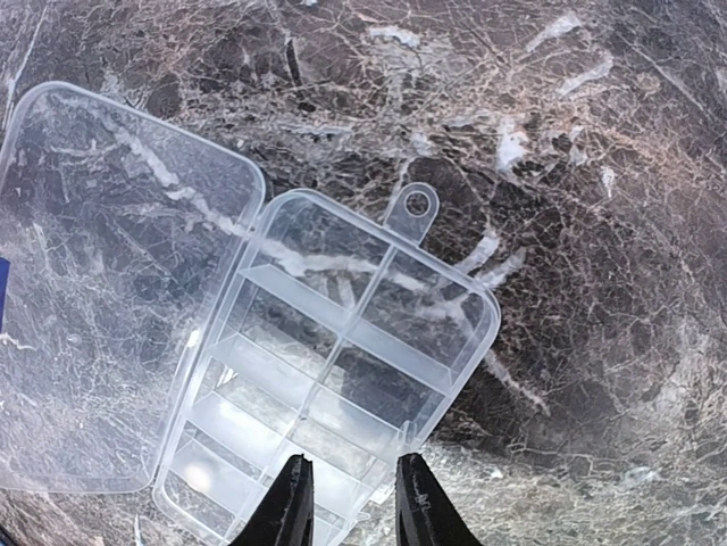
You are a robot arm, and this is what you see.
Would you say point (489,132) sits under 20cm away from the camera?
Yep.
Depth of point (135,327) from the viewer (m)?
0.129m from the camera.
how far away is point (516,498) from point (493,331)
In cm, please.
6.1cm
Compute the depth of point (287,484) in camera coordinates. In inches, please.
Estimated at 3.0in.
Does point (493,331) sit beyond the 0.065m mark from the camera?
Yep.
